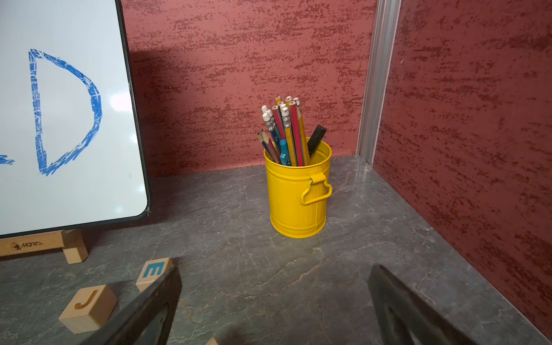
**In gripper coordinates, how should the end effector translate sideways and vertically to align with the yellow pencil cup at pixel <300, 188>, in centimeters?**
right 3.2 and down 4.2

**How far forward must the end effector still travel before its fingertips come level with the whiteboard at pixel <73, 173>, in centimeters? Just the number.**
16.8

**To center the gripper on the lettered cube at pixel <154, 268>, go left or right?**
left

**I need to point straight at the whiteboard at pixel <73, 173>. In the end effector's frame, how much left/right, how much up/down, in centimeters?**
left 27.3 and down 3.5

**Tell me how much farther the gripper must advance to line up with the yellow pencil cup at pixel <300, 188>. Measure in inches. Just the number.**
5.7

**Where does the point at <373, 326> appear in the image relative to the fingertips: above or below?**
below

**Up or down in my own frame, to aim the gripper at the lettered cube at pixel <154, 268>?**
down

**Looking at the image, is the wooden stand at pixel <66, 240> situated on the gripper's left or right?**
left

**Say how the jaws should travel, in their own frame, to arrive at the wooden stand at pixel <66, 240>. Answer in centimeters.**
left 27.1, down 10.2 and forward 12.1

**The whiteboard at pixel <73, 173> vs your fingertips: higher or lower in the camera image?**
higher

